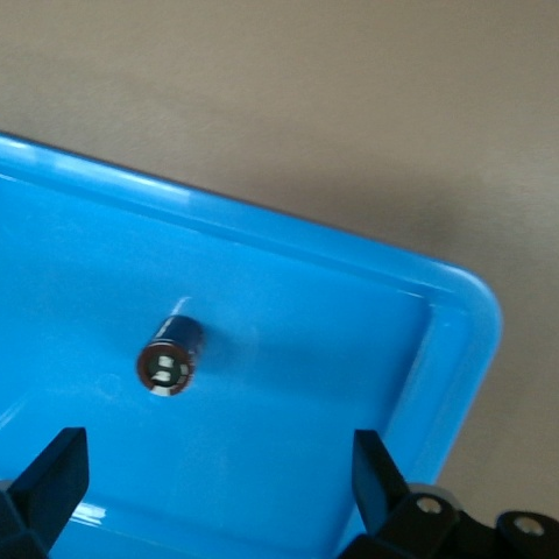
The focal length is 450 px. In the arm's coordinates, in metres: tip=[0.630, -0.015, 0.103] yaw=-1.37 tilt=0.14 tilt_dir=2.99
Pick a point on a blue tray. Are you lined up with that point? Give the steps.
Blue tray: at (30, 262)
Going straight down, the gripper lands at: (239, 351)
Gap right in the image ≈ -0.119 m
Gap up in the image ≈ 0.055 m
Image right, in the arm's axes = (cos(yaw), sin(yaw)) = (cos(-1.37), sin(-1.37)) = (0.199, -0.980)
Image up, in the arm's axes = (-sin(yaw), cos(yaw)) = (0.980, 0.199)
Move = gap right × image right + gap up × image up = -0.119 × (0.199, -0.980) + 0.055 × (0.980, 0.199) = (0.030, 0.128) m
Goal = tip + move = (0.630, -0.015) + (0.030, 0.128) = (0.660, 0.113) m
Distance to move = √(0.030² + 0.128²) = 0.131 m
Lined up (within 0.02 m)? 0.131 ≥ 0.02, so no
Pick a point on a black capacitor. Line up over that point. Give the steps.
Black capacitor: at (165, 366)
Going straight down, the gripper lands at: (239, 351)
Gap right in the image ≈ -0.034 m
Gap up in the image ≈ 0.008 m, ignoring height (the point only appears below the landing spot because of the viewpoint)
Image right, in the arm's axes = (cos(yaw), sin(yaw)) = (cos(-1.37), sin(-1.37)) = (0.199, -0.980)
Image up, in the arm's axes = (-sin(yaw), cos(yaw)) = (0.980, 0.199)
Move = gap right × image right + gap up × image up = -0.034 × (0.199, -0.980) + 0.008 × (0.980, 0.199) = (0.001, 0.035) m
Goal = tip + move = (0.630, -0.015) + (0.001, 0.035) = (0.631, 0.020) m
Distance to move = √(0.001² + 0.035²) = 0.035 m
Lined up before the move (within 0.02 m)? 0.035 ≥ 0.02, so no
